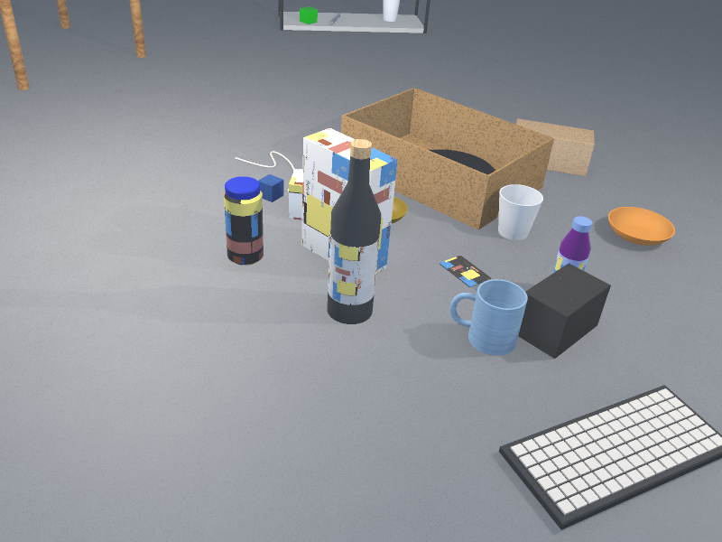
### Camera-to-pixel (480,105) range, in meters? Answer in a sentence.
Its depth is about 1.9m.

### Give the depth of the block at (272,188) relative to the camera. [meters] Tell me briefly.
Somewhere near 1.4m.

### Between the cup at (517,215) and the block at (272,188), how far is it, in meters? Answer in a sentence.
That's roughly 0.5m.

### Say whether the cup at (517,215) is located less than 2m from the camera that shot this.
Yes

